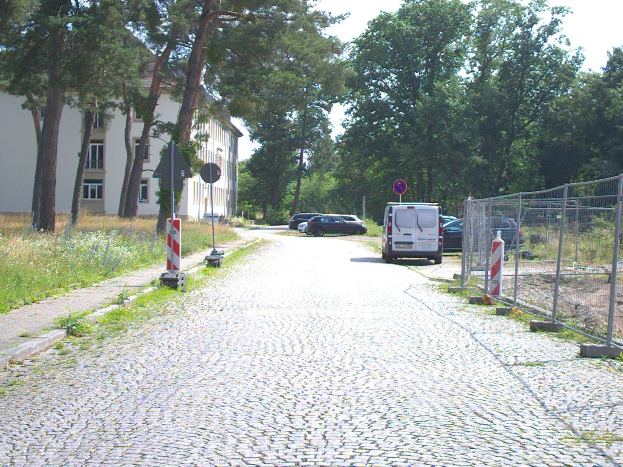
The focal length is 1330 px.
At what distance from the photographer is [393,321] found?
1895 centimetres

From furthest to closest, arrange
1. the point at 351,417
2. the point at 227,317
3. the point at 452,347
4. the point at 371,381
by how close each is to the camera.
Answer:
the point at 227,317, the point at 452,347, the point at 371,381, the point at 351,417

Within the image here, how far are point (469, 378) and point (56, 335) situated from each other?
5.80 m

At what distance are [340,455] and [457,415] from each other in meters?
1.92

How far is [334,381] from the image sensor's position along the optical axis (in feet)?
39.3

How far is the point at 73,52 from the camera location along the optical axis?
49475 millimetres

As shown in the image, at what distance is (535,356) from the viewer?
14.6m

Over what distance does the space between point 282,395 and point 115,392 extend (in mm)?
1432

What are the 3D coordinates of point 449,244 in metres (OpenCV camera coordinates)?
(4.49, 0.35, 43.57)

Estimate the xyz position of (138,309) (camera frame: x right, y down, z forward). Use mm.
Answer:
(-2745, 1198, 21182)

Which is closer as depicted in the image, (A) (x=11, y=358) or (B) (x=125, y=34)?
(A) (x=11, y=358)

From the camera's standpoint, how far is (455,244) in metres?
51.3

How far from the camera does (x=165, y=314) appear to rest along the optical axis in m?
20.5

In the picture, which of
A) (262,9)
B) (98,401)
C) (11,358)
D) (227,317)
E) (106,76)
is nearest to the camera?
(98,401)

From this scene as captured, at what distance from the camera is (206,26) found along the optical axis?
69.8 m

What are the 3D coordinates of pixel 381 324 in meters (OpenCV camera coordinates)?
(0.96, 1.25, 18.38)

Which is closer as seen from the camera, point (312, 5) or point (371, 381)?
point (371, 381)

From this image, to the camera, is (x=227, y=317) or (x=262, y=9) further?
(x=262, y=9)

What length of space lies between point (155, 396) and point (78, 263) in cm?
1499

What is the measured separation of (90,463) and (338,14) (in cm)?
6254

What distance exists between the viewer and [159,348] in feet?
49.1

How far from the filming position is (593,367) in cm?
1387

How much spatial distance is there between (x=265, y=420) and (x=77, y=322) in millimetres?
7764
